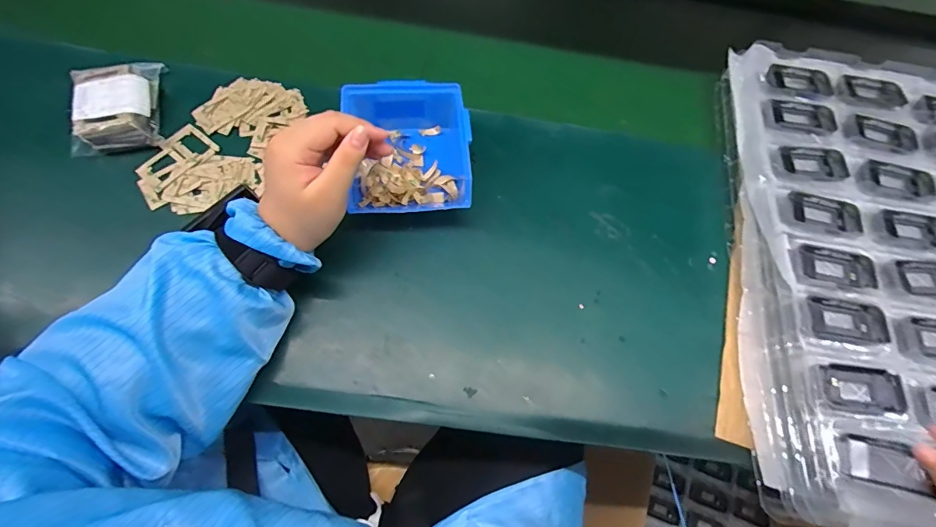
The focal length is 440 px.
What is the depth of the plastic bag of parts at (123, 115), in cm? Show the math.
Endpoints: (70, 110), (158, 110)
Actual size ~ 9.4 cm
Size in pixels = 158 - 70 = 88 px
Distance = focal length * actual size / size in pixels = 440 * 9.4 / 88 = 47.0 cm
